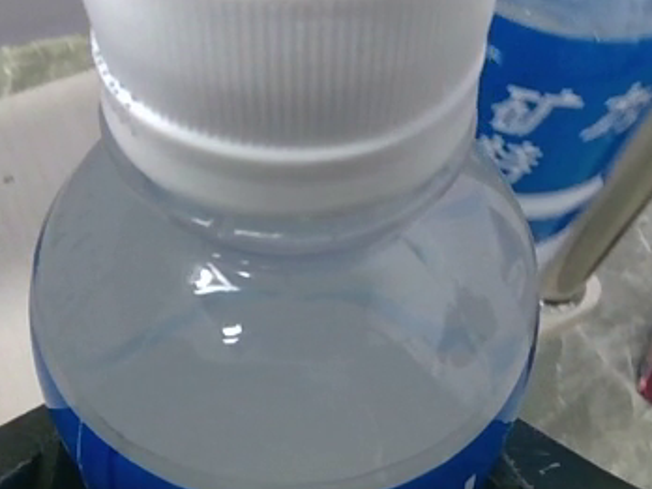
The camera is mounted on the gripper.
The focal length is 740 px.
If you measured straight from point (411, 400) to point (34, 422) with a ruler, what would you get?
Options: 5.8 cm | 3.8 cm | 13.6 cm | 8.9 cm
5.8 cm
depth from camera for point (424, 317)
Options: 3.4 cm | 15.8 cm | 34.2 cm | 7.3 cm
7.3 cm
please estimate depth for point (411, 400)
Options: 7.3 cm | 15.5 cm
7.3 cm
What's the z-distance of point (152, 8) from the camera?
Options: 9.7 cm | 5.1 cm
5.1 cm
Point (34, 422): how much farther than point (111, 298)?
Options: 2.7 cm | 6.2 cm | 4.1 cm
2.7 cm
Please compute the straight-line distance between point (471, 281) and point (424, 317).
0.7 cm
